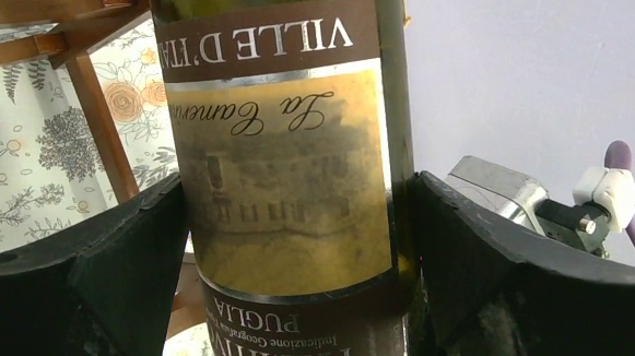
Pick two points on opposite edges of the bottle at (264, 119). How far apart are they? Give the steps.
Physical size ~ 6.4 cm
Edges: (173, 128), (408, 107)
Apparent size = sqrt((408 - 173)**2 + (128 - 107)**2) = 236 px
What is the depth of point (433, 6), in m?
0.74
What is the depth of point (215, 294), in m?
0.12
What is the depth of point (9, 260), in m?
0.07
